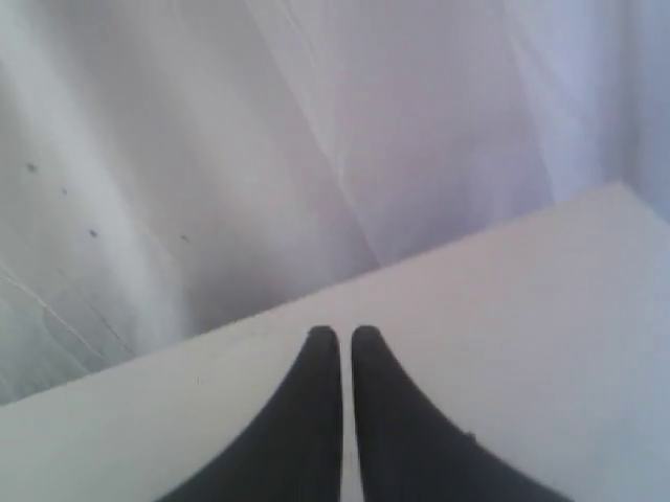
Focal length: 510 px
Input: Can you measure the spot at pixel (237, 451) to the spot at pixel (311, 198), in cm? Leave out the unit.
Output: 58.9
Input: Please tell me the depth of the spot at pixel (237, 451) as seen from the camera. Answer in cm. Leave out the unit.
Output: 7.2
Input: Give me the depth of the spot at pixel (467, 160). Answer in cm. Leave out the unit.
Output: 63.8
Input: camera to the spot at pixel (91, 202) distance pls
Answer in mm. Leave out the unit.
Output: 644
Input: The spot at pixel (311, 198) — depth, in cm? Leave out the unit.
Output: 65.7
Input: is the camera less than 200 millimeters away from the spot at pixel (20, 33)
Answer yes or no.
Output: No.
